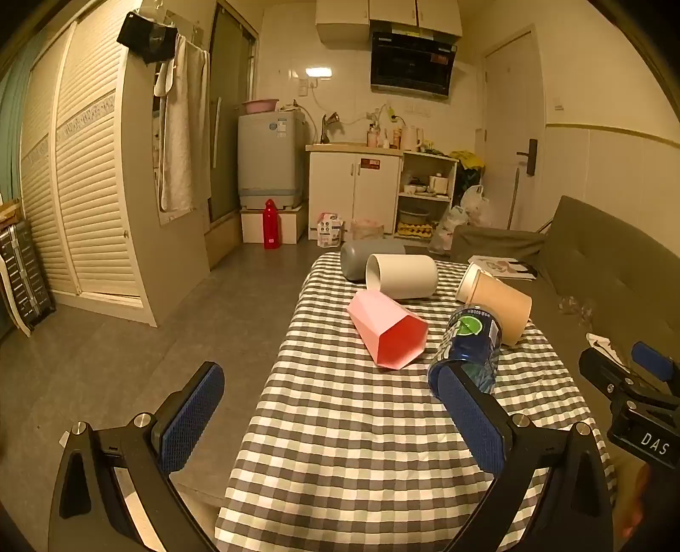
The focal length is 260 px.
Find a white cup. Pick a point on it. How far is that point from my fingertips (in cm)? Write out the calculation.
Where the fingertips would meet: at (329, 358), depth ≈ 13.1 cm
White cup: at (404, 276), depth ≈ 36.0 cm
Forward = object depth − fingertip depth = 36.0 − 13.1 = 22.9 cm
Right of the fingertips ≈ 10.5 cm
Down from the fingertips ≈ -5.5 cm
Straight-line distance = √(forward² + right² + down²) = √(22.9² + 10.5² + (-5.5)²) = 25.8 cm
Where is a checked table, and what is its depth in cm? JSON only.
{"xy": [340, 425], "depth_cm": 20.5}
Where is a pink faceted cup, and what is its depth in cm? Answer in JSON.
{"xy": [387, 336], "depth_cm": 24.4}
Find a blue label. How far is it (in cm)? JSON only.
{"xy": [468, 344], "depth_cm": 21.0}
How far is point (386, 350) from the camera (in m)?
0.253
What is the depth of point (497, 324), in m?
0.243
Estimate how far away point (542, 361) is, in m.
0.259
